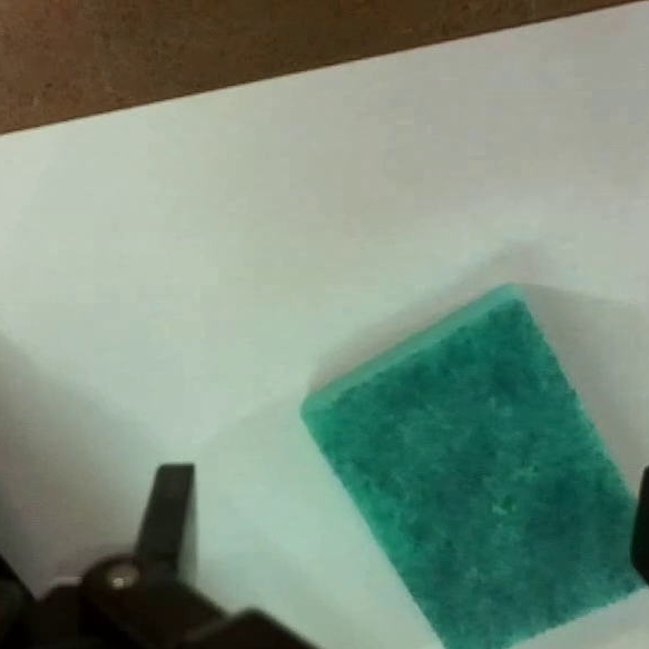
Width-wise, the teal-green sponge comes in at 0.06m.
